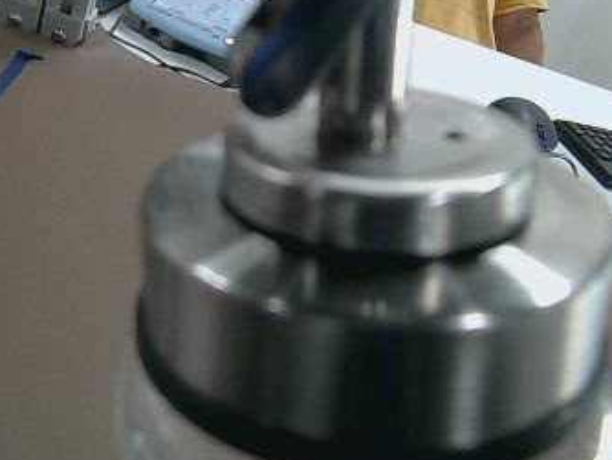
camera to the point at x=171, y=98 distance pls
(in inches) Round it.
approximately 23 inches
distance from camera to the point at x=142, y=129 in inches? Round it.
approximately 21 inches
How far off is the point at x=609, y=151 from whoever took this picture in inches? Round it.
approximately 43 inches
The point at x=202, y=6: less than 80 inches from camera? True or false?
true
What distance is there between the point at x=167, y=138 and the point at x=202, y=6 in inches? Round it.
approximately 19 inches
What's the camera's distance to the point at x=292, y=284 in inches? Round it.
approximately 9 inches
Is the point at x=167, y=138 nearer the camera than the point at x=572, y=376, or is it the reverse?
the point at x=572, y=376
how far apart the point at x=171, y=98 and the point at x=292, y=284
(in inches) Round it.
approximately 15 inches
